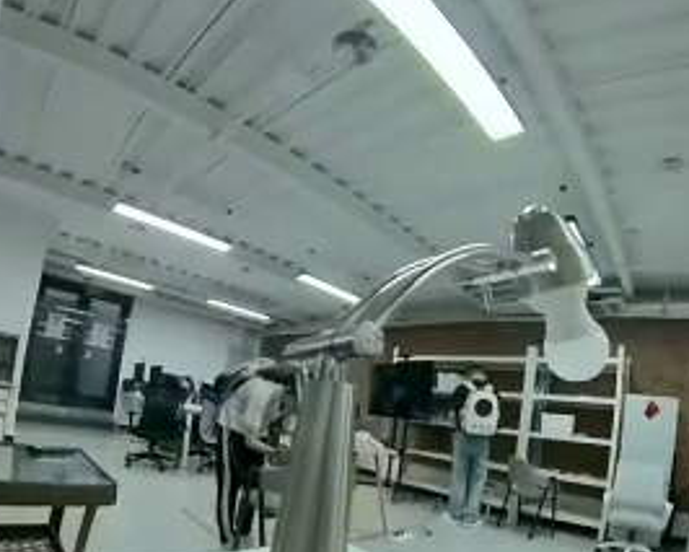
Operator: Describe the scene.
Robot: This is a tilted view of a large indoor workspace with a pale ceiling and long bright lights. A shiny metal post with a curved arm stands in the foreground, with a rounded white piece hanging from its end. Behind it are two people, shelves, a dark screen, chairs and desks.
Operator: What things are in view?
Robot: A metal post with a curved arm, two people, a white backpack, a dark screen, white shelves, chairs, a dark table and ceiling lights are in view.
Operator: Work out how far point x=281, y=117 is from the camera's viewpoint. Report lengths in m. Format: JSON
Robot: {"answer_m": 2.78}
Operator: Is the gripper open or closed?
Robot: I can't tell, because no gripper fingers or jaws are clearly visible.
